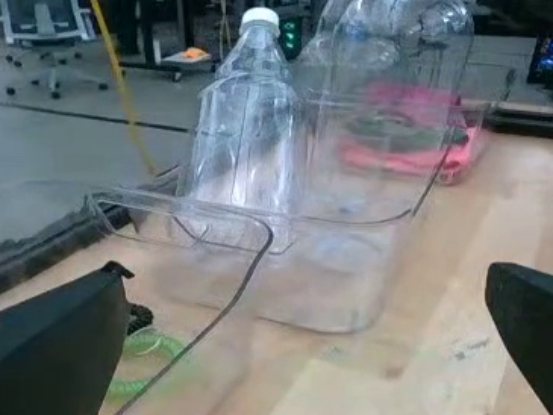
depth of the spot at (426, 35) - 0.40 m
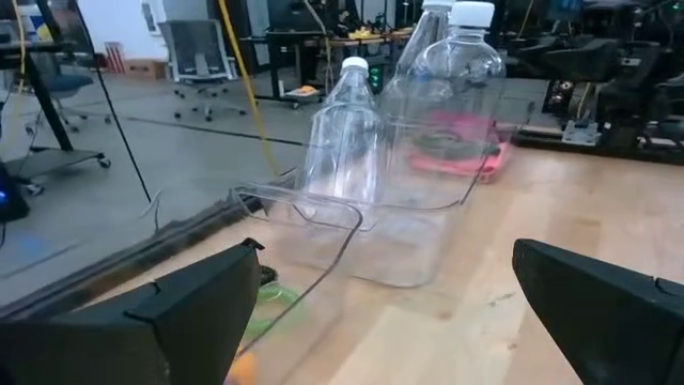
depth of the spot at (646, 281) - 0.06 m
